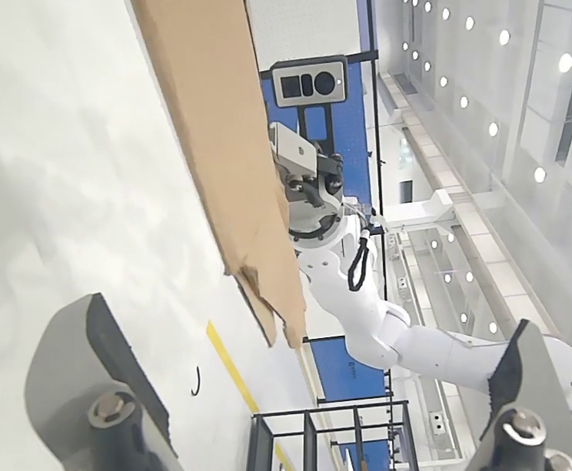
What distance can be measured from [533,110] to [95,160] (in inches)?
232.68

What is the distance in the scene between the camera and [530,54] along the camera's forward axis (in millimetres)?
4813

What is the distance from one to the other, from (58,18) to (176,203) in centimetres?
25.6

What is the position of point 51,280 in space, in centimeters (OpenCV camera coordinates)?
(-19.3, 3.7, 31.6)

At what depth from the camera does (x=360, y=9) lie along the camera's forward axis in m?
2.65

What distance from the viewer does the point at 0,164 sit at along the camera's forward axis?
0.956 ft

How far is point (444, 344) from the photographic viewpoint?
54.9 cm

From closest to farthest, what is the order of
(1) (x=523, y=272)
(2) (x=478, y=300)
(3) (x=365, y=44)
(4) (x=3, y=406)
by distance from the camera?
(4) (x=3, y=406), (3) (x=365, y=44), (1) (x=523, y=272), (2) (x=478, y=300)

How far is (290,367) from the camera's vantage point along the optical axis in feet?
12.53

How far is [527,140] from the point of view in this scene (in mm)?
5050

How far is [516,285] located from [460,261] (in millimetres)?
1115

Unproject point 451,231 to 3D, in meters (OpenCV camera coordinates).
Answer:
(2.911, -0.094, 6.338)

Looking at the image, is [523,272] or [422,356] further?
[523,272]

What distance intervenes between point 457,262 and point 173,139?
20.654ft

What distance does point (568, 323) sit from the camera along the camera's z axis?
427.9cm

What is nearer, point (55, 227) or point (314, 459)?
point (55, 227)

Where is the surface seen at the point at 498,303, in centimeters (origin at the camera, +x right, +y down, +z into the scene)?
(315.9, 96.3, 509.5)

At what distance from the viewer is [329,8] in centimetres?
267.0

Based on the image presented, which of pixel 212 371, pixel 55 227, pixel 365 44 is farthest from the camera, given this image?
pixel 365 44

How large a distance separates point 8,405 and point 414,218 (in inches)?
262.89

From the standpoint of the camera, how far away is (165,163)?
0.57 m

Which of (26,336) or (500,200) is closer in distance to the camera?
(26,336)

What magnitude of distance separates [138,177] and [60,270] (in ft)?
0.62
